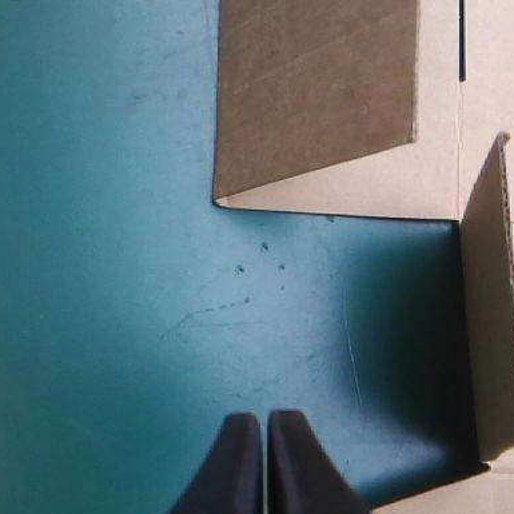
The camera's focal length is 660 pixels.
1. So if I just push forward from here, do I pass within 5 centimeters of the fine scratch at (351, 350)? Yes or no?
No
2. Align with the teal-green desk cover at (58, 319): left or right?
Left
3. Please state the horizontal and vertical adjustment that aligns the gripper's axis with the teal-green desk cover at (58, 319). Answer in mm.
Left 77 millimeters and down 29 millimeters
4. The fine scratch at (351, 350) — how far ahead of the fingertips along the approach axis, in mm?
141 millimeters
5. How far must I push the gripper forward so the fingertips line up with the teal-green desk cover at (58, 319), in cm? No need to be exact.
13 centimeters
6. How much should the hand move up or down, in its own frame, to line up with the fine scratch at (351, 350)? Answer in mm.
Down 47 millimeters
